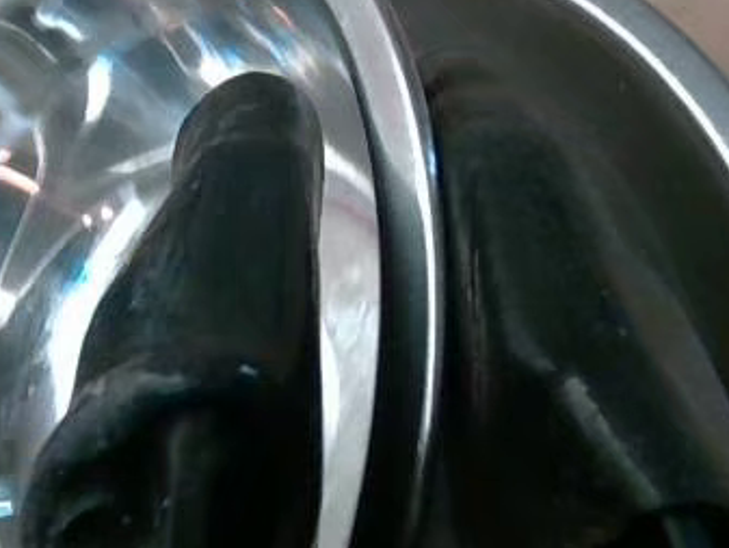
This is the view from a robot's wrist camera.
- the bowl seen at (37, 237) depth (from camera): 0.163 m.
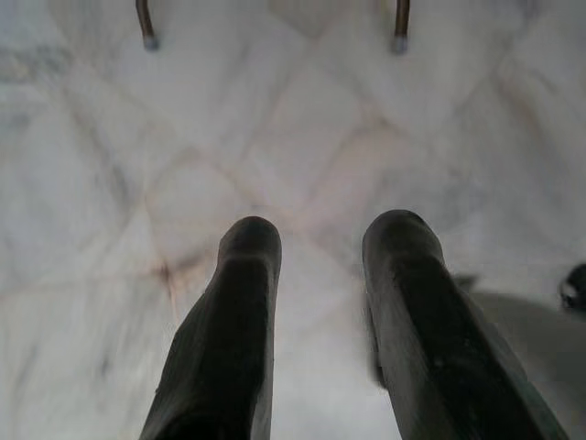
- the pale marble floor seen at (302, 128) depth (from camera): 0.633 m.
